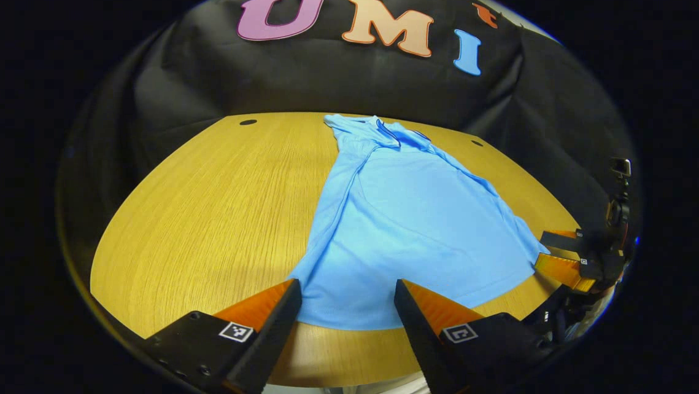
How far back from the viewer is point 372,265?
17.9 centimetres

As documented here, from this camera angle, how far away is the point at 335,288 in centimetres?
15.5

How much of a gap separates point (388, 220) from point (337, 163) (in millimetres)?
149

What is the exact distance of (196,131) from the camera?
557 mm

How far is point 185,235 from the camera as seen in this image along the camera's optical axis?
172 millimetres

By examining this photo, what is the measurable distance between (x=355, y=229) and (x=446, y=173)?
25.1cm

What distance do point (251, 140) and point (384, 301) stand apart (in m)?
0.437

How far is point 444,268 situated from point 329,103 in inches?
26.27

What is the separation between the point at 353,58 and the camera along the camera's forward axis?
511mm

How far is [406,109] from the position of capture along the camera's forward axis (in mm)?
675

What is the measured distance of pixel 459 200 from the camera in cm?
28.5

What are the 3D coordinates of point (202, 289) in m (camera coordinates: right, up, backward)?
(-0.140, -0.097, -0.127)

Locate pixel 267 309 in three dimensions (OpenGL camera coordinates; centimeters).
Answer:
(-4.9, -7.5, -9.1)

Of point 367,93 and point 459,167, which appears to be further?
point 367,93

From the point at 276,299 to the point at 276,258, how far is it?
0.239 ft

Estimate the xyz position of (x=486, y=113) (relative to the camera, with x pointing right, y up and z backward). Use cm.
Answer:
(64.5, 45.8, -67.8)

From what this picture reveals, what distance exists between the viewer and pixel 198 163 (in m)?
0.300

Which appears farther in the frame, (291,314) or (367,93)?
(367,93)

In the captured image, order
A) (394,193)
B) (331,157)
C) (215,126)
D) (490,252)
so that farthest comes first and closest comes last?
(215,126) → (331,157) → (394,193) → (490,252)

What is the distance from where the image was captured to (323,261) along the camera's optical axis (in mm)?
177

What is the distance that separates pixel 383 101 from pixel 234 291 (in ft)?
2.464

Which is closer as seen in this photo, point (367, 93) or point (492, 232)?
point (492, 232)

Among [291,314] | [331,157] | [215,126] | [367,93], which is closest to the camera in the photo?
[291,314]
